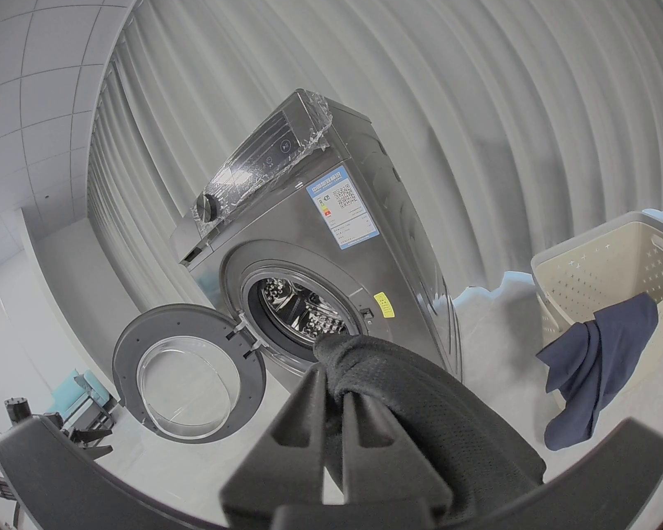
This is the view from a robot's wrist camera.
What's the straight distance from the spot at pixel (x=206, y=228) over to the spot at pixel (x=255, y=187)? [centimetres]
19.2

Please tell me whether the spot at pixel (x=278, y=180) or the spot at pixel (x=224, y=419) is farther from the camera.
spot at pixel (x=224, y=419)

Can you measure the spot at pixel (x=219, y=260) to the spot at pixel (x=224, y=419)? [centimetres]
43.5

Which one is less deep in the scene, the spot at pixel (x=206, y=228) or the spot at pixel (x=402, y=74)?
spot at pixel (x=206, y=228)

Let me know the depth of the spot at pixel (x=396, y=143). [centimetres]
70.2

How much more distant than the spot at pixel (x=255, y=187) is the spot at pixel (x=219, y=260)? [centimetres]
15.7

